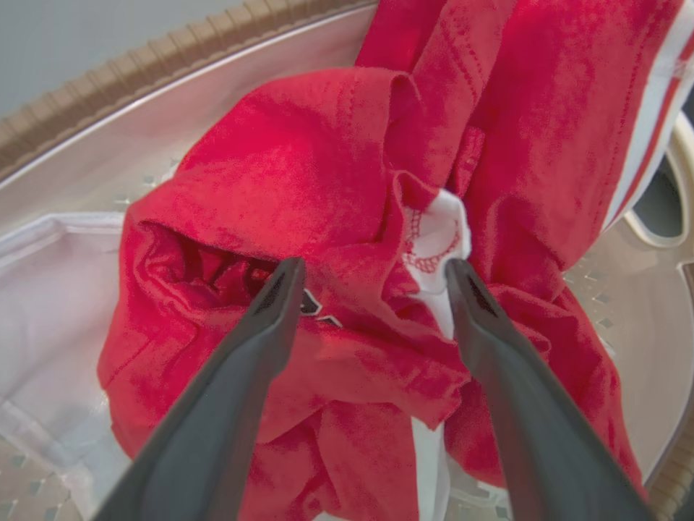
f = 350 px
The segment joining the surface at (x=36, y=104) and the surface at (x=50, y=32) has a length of 0.21 metres.
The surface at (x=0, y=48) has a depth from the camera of 0.26 metres.
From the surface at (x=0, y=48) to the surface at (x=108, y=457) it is 0.30 metres.
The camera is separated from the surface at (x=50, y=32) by 0.26 metres.
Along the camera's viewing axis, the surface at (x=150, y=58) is 0.14 metres out.
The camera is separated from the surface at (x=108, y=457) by 0.17 metres.
